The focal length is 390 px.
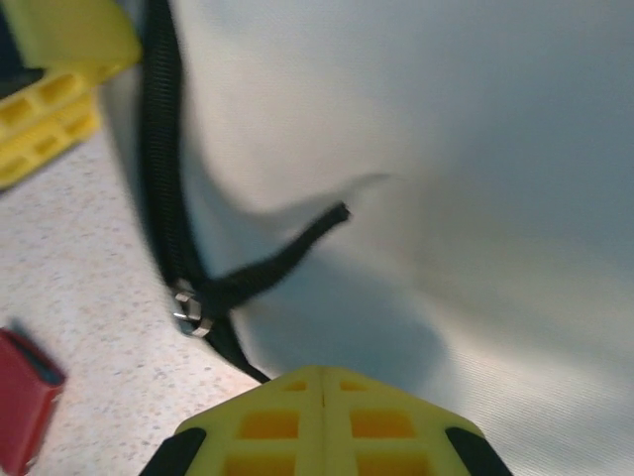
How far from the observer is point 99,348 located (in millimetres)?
285

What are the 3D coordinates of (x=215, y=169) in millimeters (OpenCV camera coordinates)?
(-60, -42, 225)

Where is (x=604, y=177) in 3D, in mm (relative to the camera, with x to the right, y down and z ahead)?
(115, -26, 155)

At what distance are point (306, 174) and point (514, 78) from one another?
0.341 ft

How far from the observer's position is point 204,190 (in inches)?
8.98

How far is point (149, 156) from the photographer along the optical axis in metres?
0.22

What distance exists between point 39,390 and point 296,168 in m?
0.27

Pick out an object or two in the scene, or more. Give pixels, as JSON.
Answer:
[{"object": "metal zip slider", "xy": [190, 307]}]

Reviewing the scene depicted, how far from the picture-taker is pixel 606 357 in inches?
6.29

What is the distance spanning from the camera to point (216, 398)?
24.5 centimetres

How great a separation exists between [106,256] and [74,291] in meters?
0.05

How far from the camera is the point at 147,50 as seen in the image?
0.21m

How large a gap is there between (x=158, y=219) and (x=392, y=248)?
0.440 ft

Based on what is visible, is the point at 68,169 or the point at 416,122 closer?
the point at 416,122

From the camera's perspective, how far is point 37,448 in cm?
32.0

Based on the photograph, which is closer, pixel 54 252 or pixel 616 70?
pixel 616 70

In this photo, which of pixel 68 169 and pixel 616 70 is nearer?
pixel 616 70

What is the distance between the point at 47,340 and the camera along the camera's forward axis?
310 millimetres
